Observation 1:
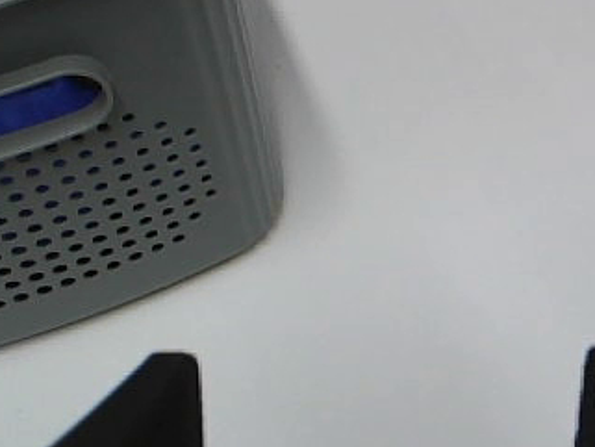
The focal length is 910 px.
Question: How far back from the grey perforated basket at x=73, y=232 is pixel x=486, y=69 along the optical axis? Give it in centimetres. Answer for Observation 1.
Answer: 12.8

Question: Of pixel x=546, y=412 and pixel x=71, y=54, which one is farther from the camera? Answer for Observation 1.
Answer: pixel x=546, y=412

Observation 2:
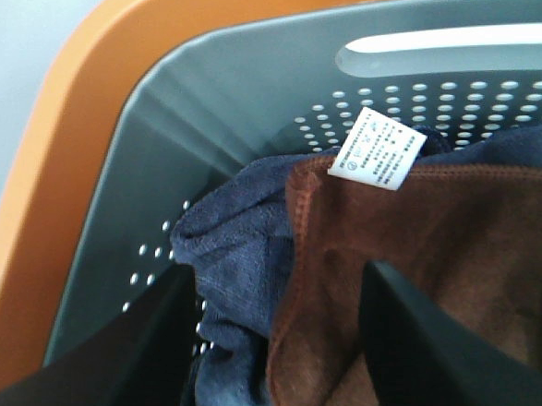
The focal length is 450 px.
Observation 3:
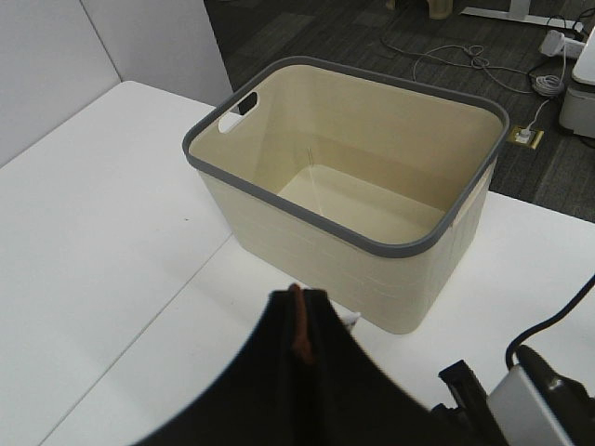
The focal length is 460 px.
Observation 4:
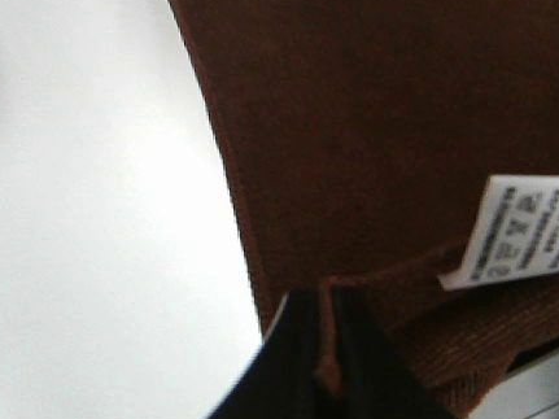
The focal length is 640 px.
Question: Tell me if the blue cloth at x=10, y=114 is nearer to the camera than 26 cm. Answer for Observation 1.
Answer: no

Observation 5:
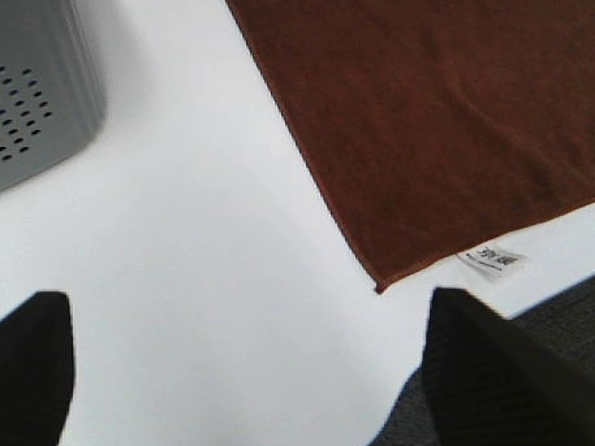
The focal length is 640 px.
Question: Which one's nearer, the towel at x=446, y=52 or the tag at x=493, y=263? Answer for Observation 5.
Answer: tag

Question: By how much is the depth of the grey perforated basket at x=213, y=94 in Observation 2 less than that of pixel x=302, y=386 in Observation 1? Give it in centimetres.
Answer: 25.1

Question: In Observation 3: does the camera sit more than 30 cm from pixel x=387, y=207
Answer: yes

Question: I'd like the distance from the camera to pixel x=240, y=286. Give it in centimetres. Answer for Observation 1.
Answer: 45.6

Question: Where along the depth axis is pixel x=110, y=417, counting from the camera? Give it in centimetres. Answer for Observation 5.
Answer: 34.2

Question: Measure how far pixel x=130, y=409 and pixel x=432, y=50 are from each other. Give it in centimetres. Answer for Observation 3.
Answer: 238.5

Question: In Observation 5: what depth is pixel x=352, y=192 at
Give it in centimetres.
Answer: 40.4

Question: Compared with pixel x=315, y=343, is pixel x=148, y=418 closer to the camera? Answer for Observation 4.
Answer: no

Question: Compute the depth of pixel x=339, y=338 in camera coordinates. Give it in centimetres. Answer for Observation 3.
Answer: 9.1

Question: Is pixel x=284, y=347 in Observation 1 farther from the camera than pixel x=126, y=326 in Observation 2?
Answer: yes

